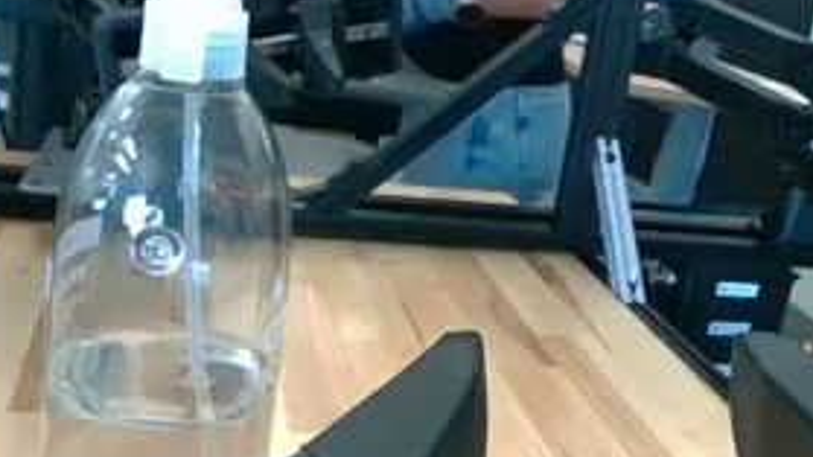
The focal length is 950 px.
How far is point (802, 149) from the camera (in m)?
0.905
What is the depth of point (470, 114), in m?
0.789
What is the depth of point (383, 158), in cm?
77.8
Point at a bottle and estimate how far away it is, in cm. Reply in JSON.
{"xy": [173, 251], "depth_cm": 29.2}
